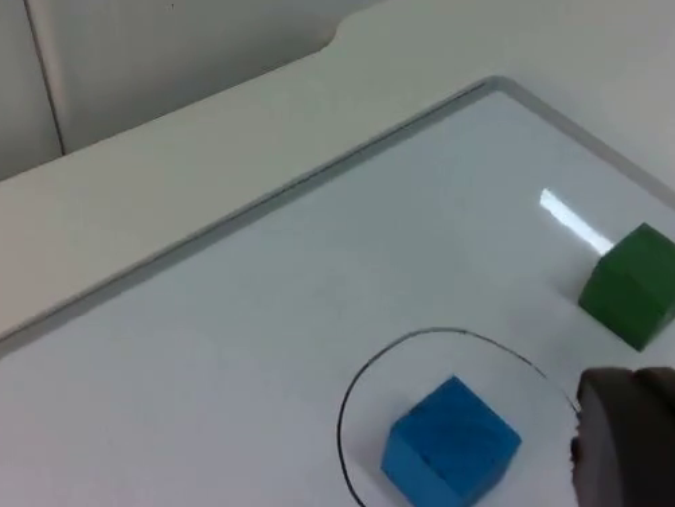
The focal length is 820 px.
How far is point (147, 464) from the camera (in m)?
0.46
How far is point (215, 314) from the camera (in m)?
0.54
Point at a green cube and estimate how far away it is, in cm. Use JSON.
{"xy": [640, 284], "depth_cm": 50.5}
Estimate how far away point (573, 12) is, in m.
0.81
